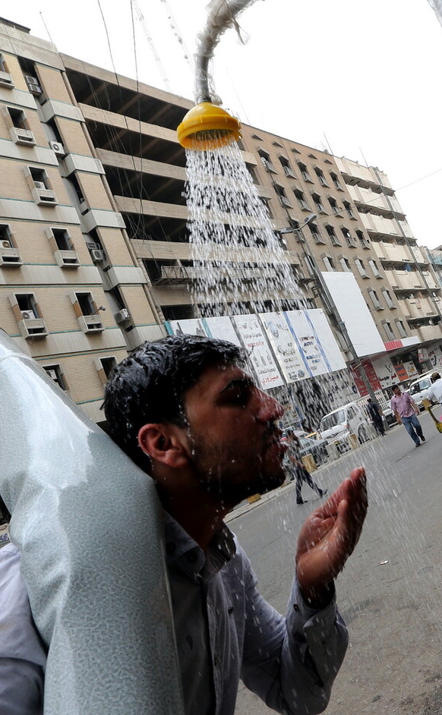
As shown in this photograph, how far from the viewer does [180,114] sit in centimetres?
3525

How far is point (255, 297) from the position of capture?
3187 centimetres

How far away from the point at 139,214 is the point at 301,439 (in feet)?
47.3

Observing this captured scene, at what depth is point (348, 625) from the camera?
4076 mm

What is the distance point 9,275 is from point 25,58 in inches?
455

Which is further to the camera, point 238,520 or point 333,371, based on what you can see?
point 333,371

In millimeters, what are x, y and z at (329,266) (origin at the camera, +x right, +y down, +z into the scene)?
(7781, -6532, 41853)

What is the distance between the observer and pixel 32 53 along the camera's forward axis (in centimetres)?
2751

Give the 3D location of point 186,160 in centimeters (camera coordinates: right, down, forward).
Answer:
(-206, -1179, 3512)

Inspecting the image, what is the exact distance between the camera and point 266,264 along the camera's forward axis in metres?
33.9

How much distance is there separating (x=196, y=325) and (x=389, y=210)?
3892 centimetres

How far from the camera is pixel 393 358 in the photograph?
45.9m

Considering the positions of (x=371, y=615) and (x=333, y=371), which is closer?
(x=371, y=615)

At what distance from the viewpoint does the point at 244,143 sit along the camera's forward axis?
131 feet

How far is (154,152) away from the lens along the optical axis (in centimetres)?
3356

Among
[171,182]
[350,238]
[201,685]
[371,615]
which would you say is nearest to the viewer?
[201,685]

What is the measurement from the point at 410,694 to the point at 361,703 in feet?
0.90

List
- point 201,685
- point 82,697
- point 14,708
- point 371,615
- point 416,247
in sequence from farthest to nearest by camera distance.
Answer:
point 416,247 → point 371,615 → point 201,685 → point 14,708 → point 82,697

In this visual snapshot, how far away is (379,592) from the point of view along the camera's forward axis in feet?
15.3

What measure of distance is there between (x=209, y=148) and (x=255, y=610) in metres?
3.98

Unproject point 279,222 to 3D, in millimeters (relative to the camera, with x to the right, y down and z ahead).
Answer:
(3950, -9040, 39340)

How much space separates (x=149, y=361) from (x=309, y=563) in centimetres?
59

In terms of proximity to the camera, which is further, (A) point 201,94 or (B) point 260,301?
(B) point 260,301
